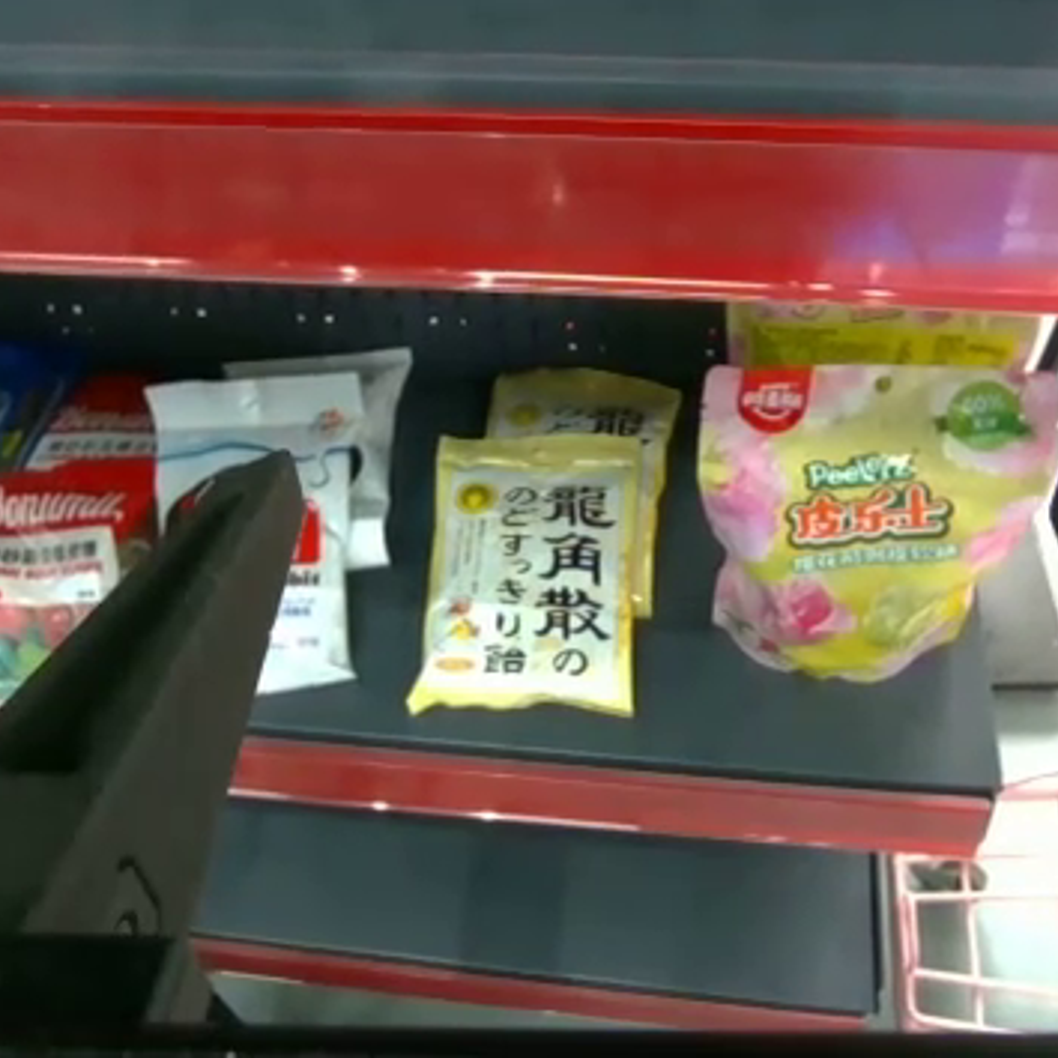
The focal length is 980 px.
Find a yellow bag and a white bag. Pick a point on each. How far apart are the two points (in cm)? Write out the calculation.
Yellow bag: pixel (536, 494), depth ≈ 62.0 cm
White bag: pixel (225, 419), depth ≈ 64.1 cm
Gap in the image plane ≈ 21.1 cm
Depth gap = 64.1 - 62.0 = 2.1 cm
Straight-line distance = √(gap in the image plane² + depth gap²) = √(21.1² + 2.1²) = 21.2 cm
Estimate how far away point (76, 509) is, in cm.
62.0
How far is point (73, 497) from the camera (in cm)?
62.7
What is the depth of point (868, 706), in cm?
59.3
